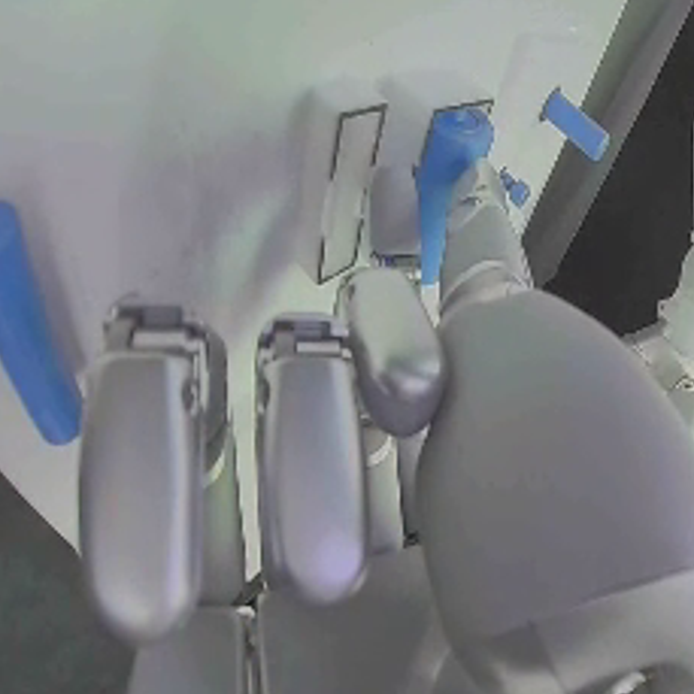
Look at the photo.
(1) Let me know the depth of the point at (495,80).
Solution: 0.160 meters.
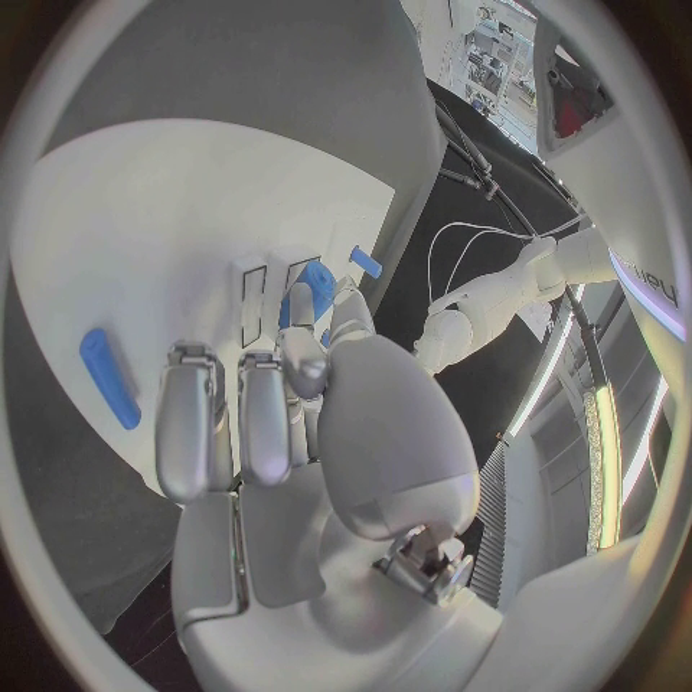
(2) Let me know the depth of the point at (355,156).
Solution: 0.148 meters.
